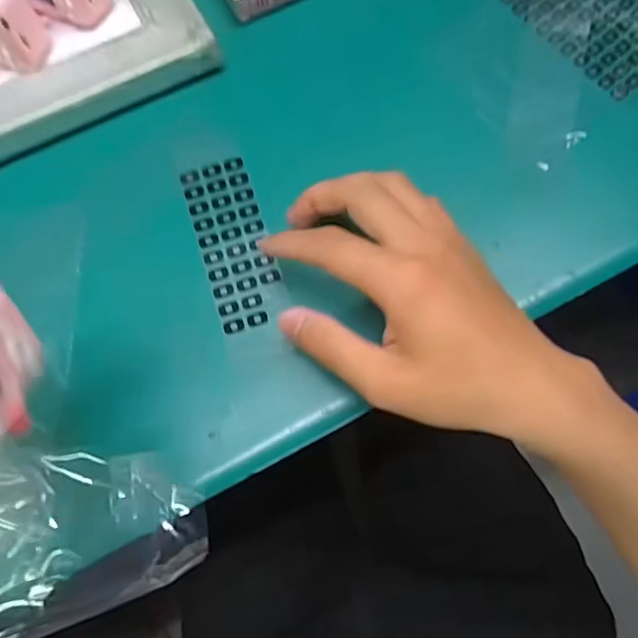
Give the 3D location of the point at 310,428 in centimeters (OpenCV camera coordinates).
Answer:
(-0.3, 5.8, 29.5)

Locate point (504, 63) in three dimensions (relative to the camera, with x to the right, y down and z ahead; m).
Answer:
(0.118, -0.160, 0.353)

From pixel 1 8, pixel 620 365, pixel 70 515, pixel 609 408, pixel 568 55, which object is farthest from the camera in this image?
pixel 620 365

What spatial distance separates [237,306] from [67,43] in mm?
203

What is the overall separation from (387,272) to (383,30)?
0.214m

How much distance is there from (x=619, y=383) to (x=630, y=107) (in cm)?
49.7

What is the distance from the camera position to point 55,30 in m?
0.369

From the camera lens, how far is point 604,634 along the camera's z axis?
459 millimetres

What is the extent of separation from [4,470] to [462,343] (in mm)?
233

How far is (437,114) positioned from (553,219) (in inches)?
4.10

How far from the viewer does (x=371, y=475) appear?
0.571m

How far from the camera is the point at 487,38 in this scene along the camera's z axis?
359 mm

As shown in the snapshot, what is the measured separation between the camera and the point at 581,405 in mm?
248

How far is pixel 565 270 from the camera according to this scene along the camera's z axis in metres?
0.312

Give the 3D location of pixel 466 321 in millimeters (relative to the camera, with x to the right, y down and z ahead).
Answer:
(66, 1, 245)

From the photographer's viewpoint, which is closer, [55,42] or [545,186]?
[545,186]

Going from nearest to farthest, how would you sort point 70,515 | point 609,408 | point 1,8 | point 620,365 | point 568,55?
point 609,408, point 70,515, point 1,8, point 568,55, point 620,365

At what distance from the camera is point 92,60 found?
334mm

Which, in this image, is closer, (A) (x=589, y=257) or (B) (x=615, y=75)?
(A) (x=589, y=257)

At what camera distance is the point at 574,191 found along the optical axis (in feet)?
1.065

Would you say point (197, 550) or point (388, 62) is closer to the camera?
point (197, 550)

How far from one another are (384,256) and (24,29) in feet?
0.834

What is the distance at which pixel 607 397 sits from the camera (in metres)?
0.263
